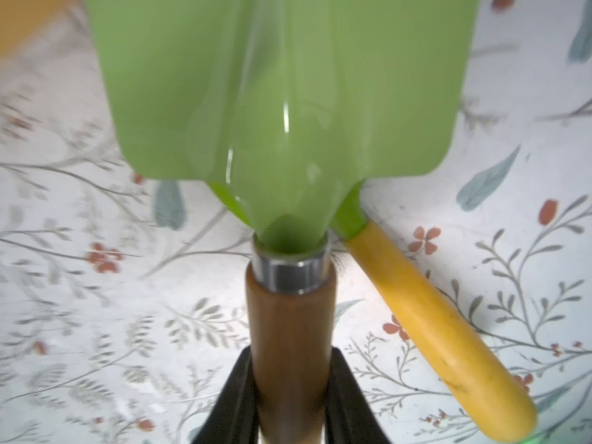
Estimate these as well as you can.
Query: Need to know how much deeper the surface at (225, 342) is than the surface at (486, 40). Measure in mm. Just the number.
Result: 50
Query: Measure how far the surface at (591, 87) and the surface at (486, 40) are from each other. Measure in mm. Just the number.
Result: 47
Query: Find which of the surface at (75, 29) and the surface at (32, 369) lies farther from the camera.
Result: surface at (32, 369)
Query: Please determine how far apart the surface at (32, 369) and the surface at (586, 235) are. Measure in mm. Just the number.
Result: 317
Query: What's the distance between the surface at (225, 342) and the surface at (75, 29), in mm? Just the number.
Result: 154
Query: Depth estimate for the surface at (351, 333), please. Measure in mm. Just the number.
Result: 141
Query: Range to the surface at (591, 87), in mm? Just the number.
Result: 100
